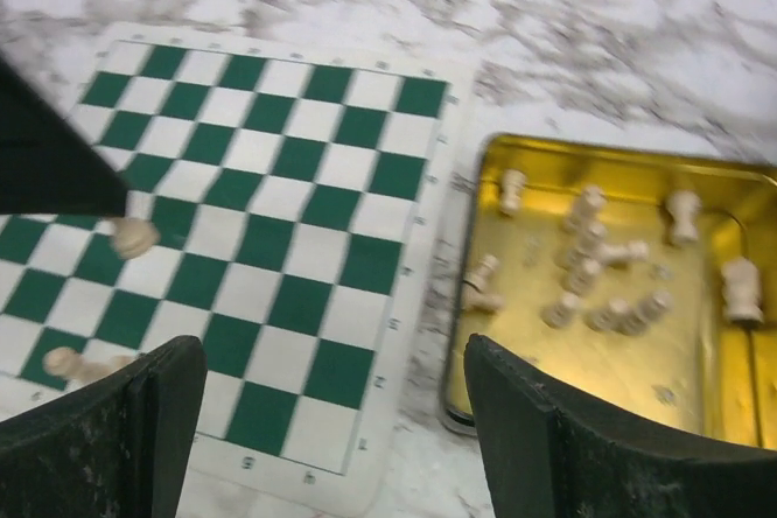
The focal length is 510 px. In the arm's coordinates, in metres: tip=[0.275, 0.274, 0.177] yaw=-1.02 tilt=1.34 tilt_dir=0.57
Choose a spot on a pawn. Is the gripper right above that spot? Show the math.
Pawn: at (559, 312)
Going straight down, the gripper lands at: (371, 440)
Error right in the picture ≈ 0.111 m
Error up in the picture ≈ 0.066 m
Picture right, in the arm's axes = (cos(yaw), sin(yaw)) = (cos(-1.02), sin(-1.02)) = (0.523, -0.852)
Picture up, in the arm's axes = (-sin(yaw), cos(yaw)) = (0.852, 0.523)
Move = error right × picture right + error up × picture up = 0.111 × (0.523, -0.852) + 0.066 × (0.852, 0.523) = (0.114, -0.060) m
Target = tip + move = (0.275, 0.274) + (0.114, -0.060) = (0.389, 0.214) m
Distance to move = √(0.114² + (-0.060)²) = 0.129 m
Lined up (within 0.02 m)? 0.129 ≥ 0.02, so no
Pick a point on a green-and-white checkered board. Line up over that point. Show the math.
Green-and-white checkered board: at (277, 142)
Going straight down, the gripper lands at: (371, 440)
Error right in the picture ≈ -0.066 m
Error up in the picture ≈ 0.216 m
Picture right, in the arm's axes = (cos(yaw), sin(yaw)) = (cos(-1.02), sin(-1.02)) = (0.523, -0.852)
Picture up, in the arm's axes = (-sin(yaw), cos(yaw)) = (0.852, 0.523)
Move = error right × picture right + error up × picture up = -0.066 × (0.523, -0.852) + 0.216 × (0.852, 0.523) = (0.150, 0.169) m
Target = tip + move = (0.275, 0.274) + (0.150, 0.169) = (0.425, 0.443) m
Distance to move = √(0.150² + 0.169²) = 0.226 m
Lined up already (within 0.02 m)? 0.226 ≥ 0.02, so no
